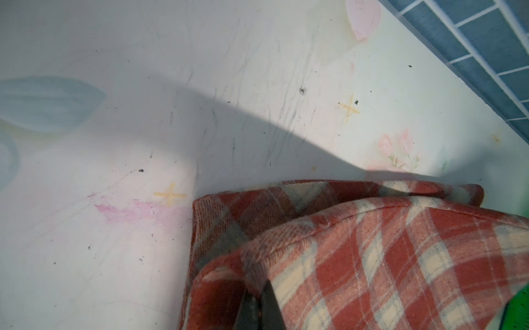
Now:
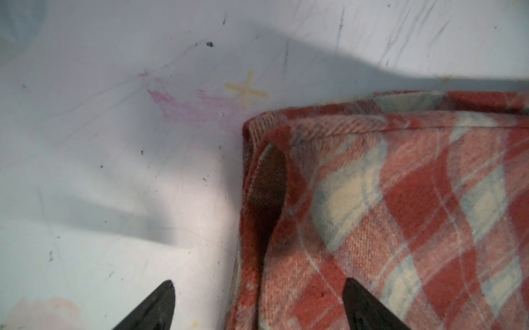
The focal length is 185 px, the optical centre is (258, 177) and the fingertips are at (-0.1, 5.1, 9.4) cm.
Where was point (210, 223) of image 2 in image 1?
[147, 293]
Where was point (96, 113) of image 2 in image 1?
[52, 226]
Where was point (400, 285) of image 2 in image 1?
[315, 320]
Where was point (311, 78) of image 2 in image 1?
[217, 180]
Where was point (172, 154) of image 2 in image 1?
[113, 245]
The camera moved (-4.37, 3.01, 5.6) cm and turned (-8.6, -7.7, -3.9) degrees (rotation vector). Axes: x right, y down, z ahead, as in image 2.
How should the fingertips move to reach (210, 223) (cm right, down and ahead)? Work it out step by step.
Same point in image 1: (147, 293)
Lens distortion: small
Without the rotation = (147, 293) rotated by (8.6, 7.7, 3.9) degrees = (179, 246)
Parallax in x = 179 − 210 = -31 px
Pixels from centre = 179 − 258 = -79 px
Depth = (focal length × move right − pixels from centre × move ahead) / parallax = (185 × (-4.37) − (-79) × 5.6) / (-31) = (-808.45 − (-442.4)) / (-31) = -366.05 / (-31) = 11.8 cm
Right of the camera = (x − centre x) × depth / focal length = (210 − 258) × 11.8 / 185 = -3.1 cm
Down from the camera = (y − centre y) × depth / focal length = (223 − 177) × 11.8 / 185 = 2.9 cm
From the fingertips = (right, down, depth) − fingertips = (-3.1, 2.9, 11.8) − (-0.1, 5.1, 9.4) = (-3.0, -2.2, 2.4) cm
Is that point where the fingertips would close? no
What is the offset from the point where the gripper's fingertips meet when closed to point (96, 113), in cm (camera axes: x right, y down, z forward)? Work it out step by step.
Same point in image 1: (52, 226)
Lens distortion: small, but non-square pixels can throw off triangulation
Depth by eye ≈ 8.9 cm
Right of the camera ≈ -7.8 cm
Down from the camera ≈ -2.9 cm
From the fingertips = (right, down, depth) − fingertips = (-7.8, -2.9, 8.9) − (-0.1, 5.1, 9.4) = (-7.7, -8.0, -0.5) cm
Is that point where the fingertips would close? no
